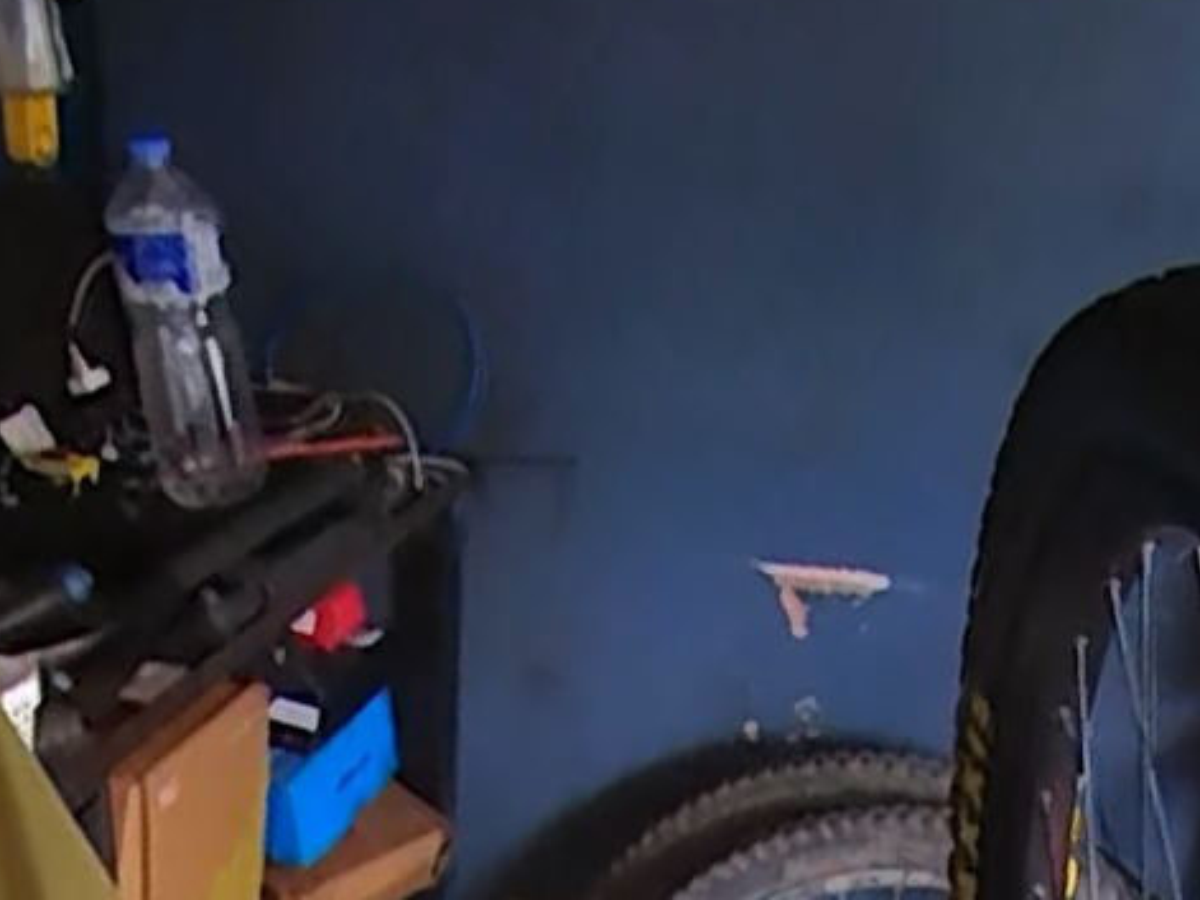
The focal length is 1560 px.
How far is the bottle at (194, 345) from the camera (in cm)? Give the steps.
Edge pixels: (147, 136), (218, 507)
Physical size ≈ 31.0 cm
Size in the image = √((218 - 147)² + (507 - 136)²) = 378 px
Distance from the camera = focal length × physical size / size in the image = 1560 × 31.0 / 378 = 127.9 cm
